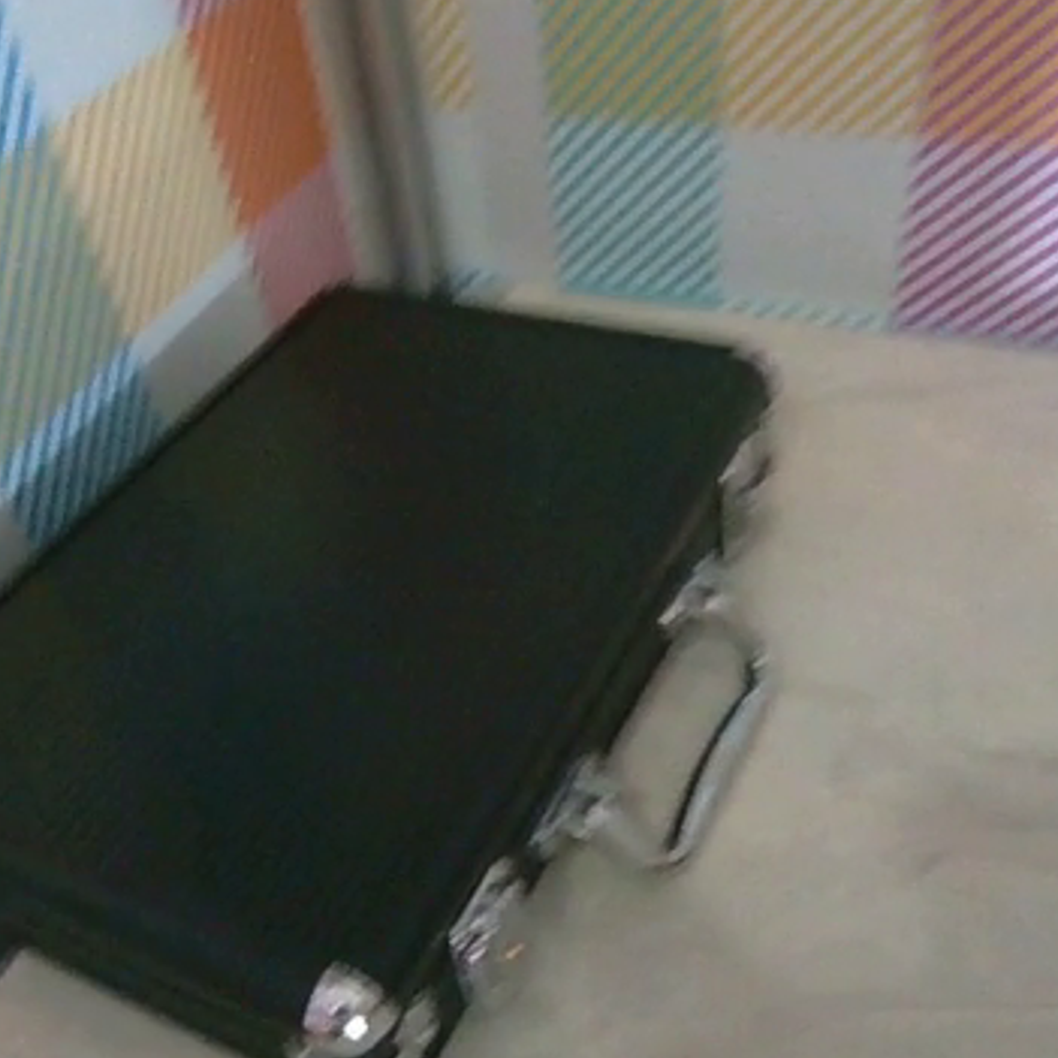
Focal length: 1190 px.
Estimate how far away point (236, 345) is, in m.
0.543
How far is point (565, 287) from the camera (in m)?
0.636
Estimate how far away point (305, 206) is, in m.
0.574
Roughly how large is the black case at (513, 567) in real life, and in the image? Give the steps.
Real size ≈ 30.6 cm
Endpoints: (76, 969), (751, 350)
Size in the image = √((751 - 76)² + (969 - 350)²) = 916 px
